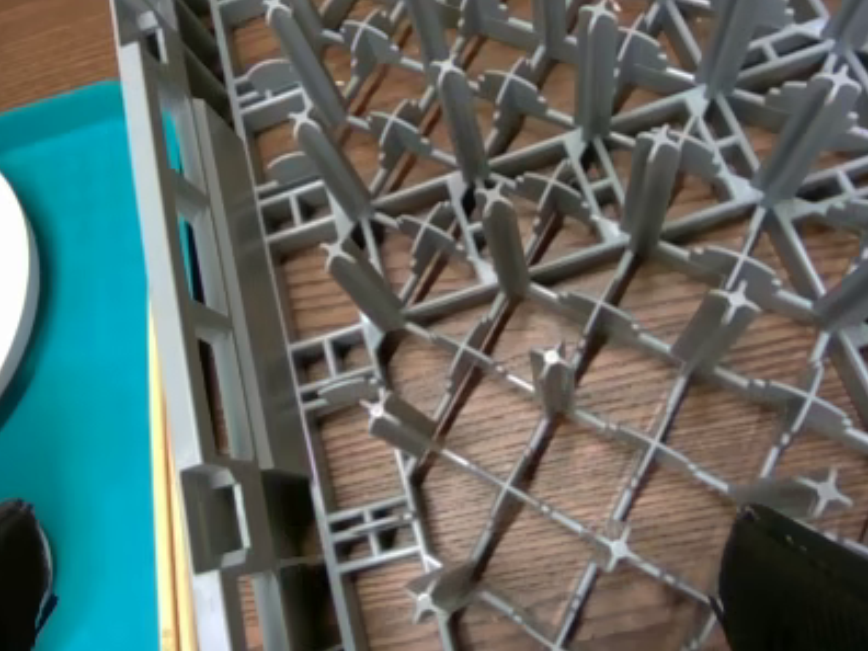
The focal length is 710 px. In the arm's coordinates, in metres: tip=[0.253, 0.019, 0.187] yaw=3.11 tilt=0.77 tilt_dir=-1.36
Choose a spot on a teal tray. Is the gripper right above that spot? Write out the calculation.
Teal tray: pixel (58, 450)
Going straight down, the gripper lands at: (492, 524)
Offset right in the picture ≈ -0.200 m
Offset up in the picture ≈ 0.029 m
Picture right, in the arm's axes = (cos(yaw), sin(yaw)) = (cos(3.11), sin(3.11)) = (-1.000, 0.032)
Picture up, in the arm's axes = (-sin(yaw), cos(yaw)) = (-0.032, -1.000)
Move = offset right · picture right + offset up · picture up = -0.200 · (-1.000, 0.032) + 0.029 · (-0.032, -1.000) = (0.199, -0.035) m
New position = tip + move = (0.253, 0.019) + (0.199, -0.035) = (0.452, -0.016) m
Distance to move = √(0.199² + (-0.035)²) = 0.202 m
Lined up (within 0.02 m)? 0.202 ≥ 0.02, so no
